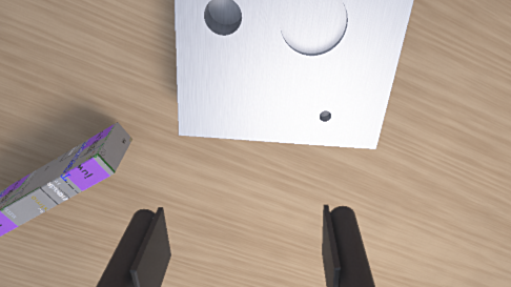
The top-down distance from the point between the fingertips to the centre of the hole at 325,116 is 0.099 m.
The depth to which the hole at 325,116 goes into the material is 0.010 m.
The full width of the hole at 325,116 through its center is 0.011 m.
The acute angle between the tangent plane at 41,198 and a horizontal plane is 0°.
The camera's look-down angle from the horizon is 60°.
